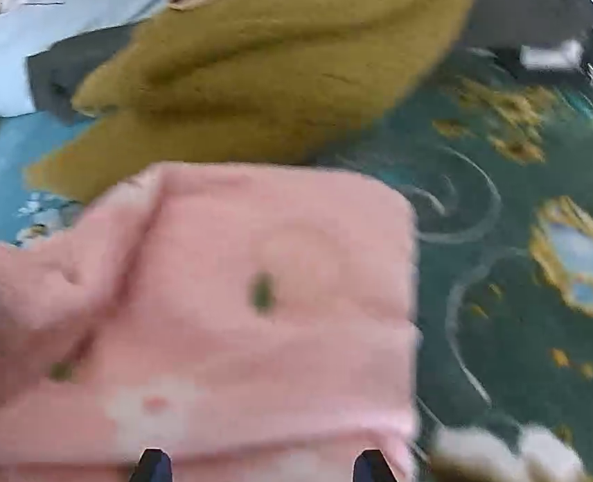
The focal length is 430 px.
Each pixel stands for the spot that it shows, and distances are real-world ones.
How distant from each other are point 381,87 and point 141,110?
0.174 m

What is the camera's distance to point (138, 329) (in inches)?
6.91

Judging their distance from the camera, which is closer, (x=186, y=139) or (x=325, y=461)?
(x=325, y=461)

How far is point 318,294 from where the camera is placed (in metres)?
0.179

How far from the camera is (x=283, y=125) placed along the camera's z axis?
274 mm

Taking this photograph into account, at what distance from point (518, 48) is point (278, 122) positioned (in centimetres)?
20.7

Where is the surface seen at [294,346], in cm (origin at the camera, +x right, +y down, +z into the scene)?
(-0.1, 4.1, 16.3)

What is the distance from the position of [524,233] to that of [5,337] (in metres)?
0.291

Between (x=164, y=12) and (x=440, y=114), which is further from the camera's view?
(x=440, y=114)

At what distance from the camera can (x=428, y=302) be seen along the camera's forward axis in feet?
0.740

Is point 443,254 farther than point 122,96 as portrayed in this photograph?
No

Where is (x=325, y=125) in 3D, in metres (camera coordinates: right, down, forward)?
(0.020, -0.078, 0.279)

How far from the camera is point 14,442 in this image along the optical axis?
0.461 ft

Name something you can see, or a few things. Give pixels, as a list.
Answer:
- fuzzy pink garment (206, 374)

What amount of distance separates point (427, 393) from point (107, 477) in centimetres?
15.5

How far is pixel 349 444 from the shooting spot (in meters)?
0.142

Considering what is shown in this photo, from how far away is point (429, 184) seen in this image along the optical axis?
0.903 ft

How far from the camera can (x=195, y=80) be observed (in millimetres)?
270
